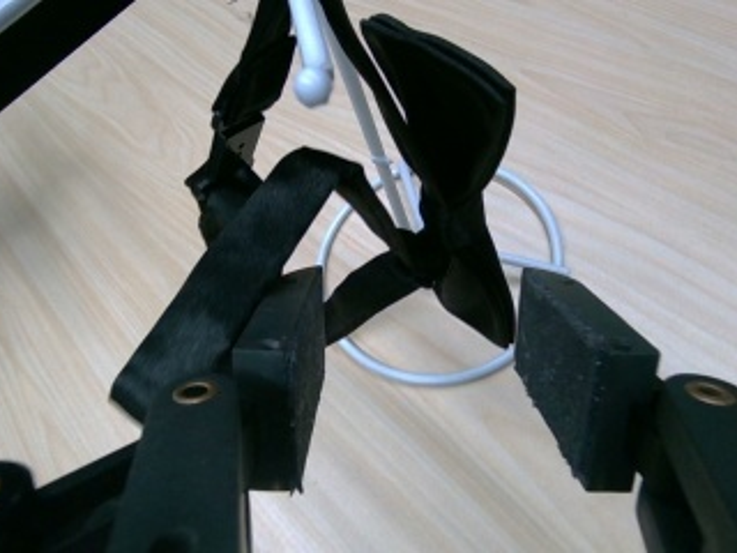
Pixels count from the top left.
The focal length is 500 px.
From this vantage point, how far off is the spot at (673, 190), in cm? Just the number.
25.7
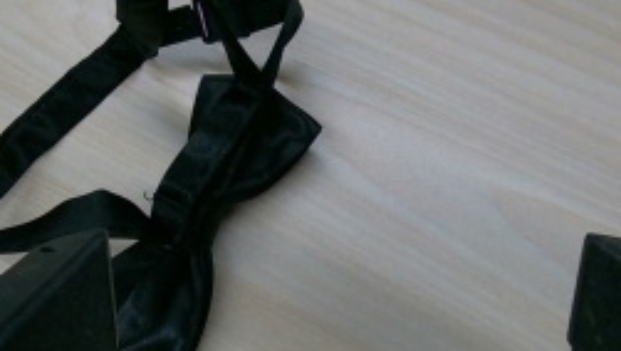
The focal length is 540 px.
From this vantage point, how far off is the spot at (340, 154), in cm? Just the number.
18.8
